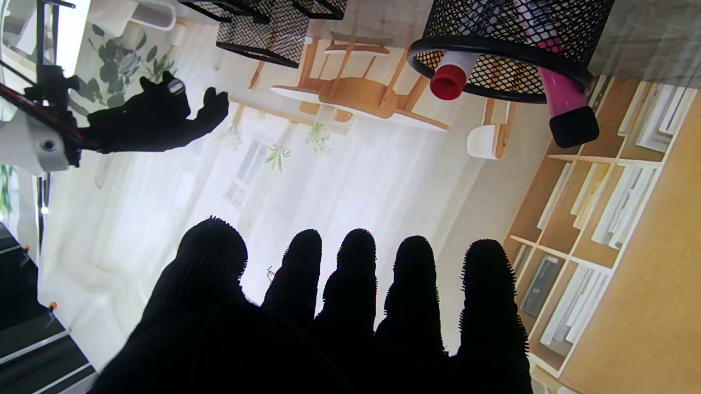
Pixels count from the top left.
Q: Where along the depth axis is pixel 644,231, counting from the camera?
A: approximately 32.0 cm
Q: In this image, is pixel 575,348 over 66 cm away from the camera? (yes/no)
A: no
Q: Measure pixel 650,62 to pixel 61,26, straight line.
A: approximately 160.3 cm
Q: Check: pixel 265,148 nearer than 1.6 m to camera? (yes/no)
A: yes
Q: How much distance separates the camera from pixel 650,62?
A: approximately 29.0 cm
